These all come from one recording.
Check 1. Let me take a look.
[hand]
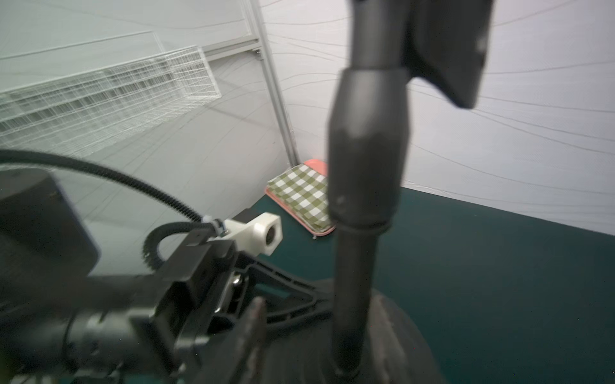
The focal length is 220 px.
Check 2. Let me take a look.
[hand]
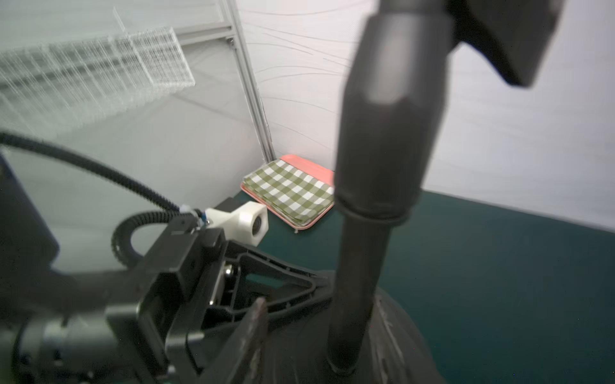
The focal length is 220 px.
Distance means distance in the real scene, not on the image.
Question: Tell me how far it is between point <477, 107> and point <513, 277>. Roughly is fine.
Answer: 31 cm

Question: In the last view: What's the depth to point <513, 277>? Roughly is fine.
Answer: 39 cm

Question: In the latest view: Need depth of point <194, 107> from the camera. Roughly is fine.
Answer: 56 cm

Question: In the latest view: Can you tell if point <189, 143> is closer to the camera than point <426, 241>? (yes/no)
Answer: no

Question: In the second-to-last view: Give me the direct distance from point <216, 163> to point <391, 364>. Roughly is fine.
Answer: 64 cm

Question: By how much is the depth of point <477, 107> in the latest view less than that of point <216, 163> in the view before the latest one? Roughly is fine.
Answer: 18 cm

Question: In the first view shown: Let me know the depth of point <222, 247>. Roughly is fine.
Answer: 16 cm

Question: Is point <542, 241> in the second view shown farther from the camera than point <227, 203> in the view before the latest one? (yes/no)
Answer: no

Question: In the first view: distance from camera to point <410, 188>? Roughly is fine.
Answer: 61 cm

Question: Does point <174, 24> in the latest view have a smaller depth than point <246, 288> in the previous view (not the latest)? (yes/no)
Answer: no

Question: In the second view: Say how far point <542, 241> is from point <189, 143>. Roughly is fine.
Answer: 82 cm

